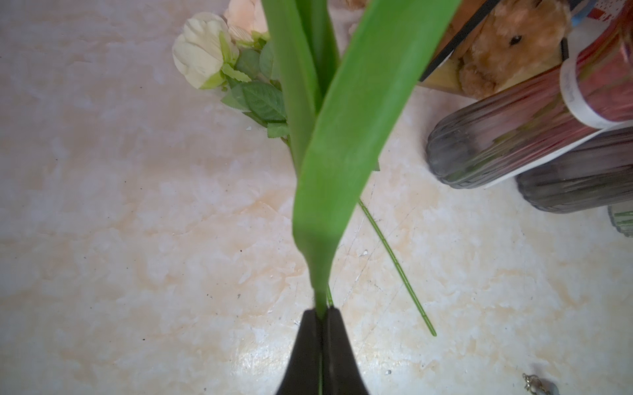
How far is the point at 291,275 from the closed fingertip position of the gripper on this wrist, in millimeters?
196

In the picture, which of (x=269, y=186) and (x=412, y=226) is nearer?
(x=269, y=186)

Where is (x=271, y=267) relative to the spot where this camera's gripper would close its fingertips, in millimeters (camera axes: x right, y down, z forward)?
(-62, 35, 185)

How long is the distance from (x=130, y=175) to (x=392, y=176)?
0.341 meters

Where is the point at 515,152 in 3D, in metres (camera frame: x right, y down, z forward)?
(0.203, -0.042, 0.230)

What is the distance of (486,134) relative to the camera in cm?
24.6

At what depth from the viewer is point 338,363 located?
2.54 inches

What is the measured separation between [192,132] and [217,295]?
0.195 m

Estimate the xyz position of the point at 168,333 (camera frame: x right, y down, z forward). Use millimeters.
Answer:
(-172, 148, 253)

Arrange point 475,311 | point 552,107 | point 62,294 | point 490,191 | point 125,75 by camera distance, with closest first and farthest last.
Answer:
1. point 552,107
2. point 62,294
3. point 125,75
4. point 475,311
5. point 490,191

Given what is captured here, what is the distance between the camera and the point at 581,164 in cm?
28.6

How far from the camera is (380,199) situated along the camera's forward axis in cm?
31.7

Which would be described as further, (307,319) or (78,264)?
(78,264)

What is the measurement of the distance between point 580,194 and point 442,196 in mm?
167

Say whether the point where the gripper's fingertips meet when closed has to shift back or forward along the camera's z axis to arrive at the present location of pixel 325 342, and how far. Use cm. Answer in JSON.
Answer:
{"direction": "back", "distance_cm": 2.0}

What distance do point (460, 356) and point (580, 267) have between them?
0.823ft

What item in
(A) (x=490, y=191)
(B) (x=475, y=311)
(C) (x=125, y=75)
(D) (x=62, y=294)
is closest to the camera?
(D) (x=62, y=294)

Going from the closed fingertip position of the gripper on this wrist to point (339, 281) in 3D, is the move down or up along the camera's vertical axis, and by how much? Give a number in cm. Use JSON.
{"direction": "down", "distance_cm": 5.6}

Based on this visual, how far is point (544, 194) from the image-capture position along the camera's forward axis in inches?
12.86

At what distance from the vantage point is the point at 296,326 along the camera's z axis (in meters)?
0.275

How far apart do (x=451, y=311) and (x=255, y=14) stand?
45.4cm

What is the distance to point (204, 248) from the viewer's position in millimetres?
271

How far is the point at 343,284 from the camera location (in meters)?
0.292

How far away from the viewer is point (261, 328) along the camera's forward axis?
0.882 feet

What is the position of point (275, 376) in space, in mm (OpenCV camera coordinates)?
(-53, 202, 263)

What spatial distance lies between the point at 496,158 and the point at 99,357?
0.479 m

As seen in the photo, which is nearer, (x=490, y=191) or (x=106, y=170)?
(x=106, y=170)
